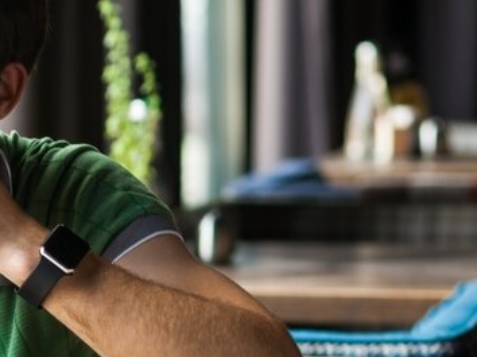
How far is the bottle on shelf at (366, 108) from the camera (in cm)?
922.2
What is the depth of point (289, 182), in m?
6.939
